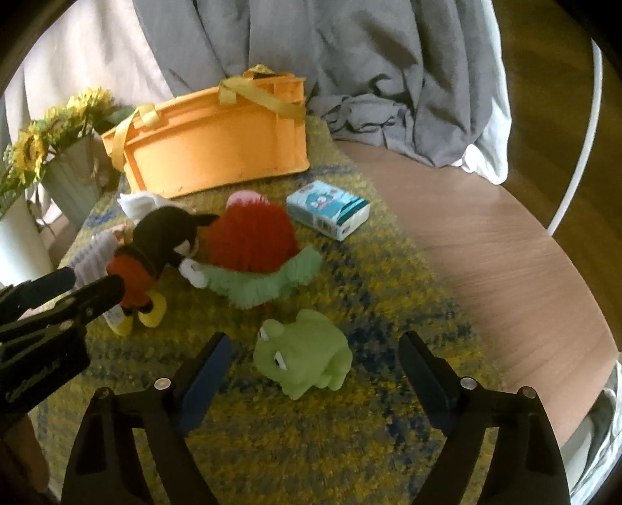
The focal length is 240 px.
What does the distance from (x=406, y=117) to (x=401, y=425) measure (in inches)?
20.30

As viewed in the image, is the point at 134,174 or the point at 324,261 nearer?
the point at 324,261

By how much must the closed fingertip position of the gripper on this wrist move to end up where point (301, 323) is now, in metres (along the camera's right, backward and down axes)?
(-0.009, -0.014, -0.003)

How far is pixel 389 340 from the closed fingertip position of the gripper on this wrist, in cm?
6.3

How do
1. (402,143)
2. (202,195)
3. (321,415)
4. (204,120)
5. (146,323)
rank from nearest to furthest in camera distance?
1. (321,415)
2. (146,323)
3. (204,120)
4. (202,195)
5. (402,143)

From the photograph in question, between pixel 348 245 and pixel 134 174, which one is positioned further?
pixel 134 174

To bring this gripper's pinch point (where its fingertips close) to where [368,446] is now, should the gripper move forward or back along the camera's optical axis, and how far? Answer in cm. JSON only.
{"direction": "back", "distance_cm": 1.8}

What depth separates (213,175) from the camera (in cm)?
30.2

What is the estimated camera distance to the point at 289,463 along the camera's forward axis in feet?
0.346

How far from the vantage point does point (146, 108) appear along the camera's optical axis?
7.59 inches

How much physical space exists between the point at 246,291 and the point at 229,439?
99mm

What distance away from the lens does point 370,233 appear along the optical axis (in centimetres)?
23.8

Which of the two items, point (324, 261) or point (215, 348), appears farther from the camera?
point (324, 261)

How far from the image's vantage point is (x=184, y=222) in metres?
0.187

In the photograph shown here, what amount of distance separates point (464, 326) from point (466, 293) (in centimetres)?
4.2

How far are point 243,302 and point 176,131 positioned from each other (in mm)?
255

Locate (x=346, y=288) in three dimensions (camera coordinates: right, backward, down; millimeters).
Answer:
(26, -192, 17)

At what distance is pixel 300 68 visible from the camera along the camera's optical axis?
344 millimetres

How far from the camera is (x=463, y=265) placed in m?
0.211

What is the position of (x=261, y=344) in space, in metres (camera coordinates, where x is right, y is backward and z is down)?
(-0.028, -0.121, 0.041)

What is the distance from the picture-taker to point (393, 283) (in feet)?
0.636

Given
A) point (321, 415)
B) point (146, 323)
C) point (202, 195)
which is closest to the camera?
point (321, 415)

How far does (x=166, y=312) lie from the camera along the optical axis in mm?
177

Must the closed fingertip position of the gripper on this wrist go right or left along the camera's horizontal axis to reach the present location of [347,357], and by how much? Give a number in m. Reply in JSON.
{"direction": "right", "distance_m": 0.019}

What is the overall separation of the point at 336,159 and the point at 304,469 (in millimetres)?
399

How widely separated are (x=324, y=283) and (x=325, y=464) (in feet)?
0.451

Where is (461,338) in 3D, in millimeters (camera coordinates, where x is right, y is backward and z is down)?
(114, -154, 55)
